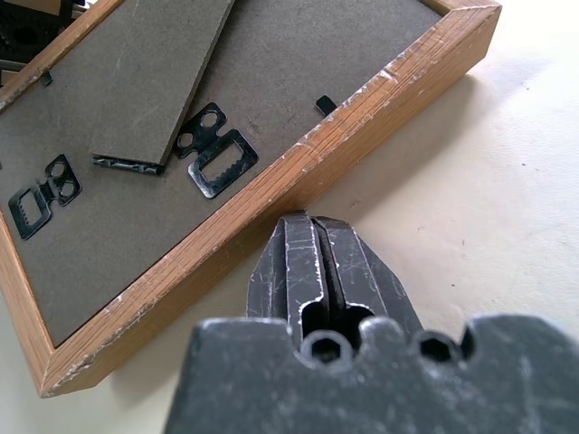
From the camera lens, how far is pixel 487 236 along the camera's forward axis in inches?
4.12

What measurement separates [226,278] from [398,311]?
6.5 cm

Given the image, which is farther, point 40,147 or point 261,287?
point 40,147

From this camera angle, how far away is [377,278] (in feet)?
0.231

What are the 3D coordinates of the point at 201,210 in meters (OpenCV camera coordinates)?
(-0.027, -0.002, 0.114)

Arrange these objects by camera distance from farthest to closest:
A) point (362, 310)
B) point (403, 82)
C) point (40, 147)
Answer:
point (40, 147)
point (403, 82)
point (362, 310)

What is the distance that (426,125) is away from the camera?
0.119m

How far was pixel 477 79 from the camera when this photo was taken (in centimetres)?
12.0

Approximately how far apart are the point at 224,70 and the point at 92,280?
0.283 ft

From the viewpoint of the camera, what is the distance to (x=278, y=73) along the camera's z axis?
0.118 meters

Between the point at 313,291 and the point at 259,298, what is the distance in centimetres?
1.1

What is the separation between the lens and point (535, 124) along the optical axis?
0.362ft

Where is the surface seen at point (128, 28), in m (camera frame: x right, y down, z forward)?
(-0.064, -0.078, 0.145)

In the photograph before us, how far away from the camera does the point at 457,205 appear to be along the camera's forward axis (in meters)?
0.110

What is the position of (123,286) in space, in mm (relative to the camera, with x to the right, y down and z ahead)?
(-52, 23, 115)

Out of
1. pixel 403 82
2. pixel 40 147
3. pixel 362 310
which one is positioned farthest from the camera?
pixel 40 147

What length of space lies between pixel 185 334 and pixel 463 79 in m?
0.128

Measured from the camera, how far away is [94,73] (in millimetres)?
149

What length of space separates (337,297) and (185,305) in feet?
0.213

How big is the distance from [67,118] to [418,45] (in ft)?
0.451

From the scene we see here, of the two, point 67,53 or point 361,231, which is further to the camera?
point 67,53

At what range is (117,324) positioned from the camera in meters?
0.104
